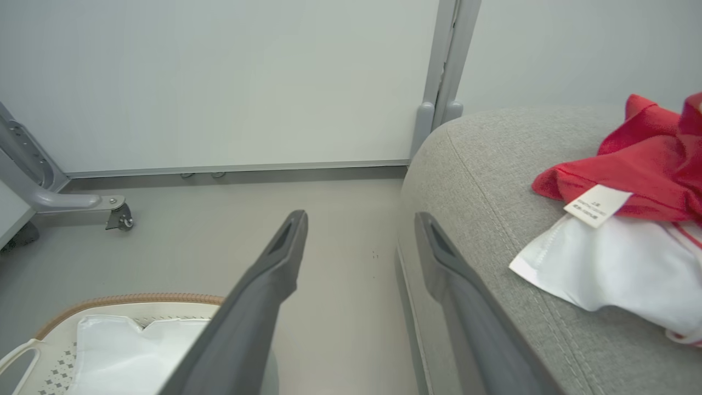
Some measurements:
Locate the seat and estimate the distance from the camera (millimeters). (482, 164), 286 mm
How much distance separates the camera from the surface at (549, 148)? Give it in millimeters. 270 mm.
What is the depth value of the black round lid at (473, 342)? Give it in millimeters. I don't see a black round lid.
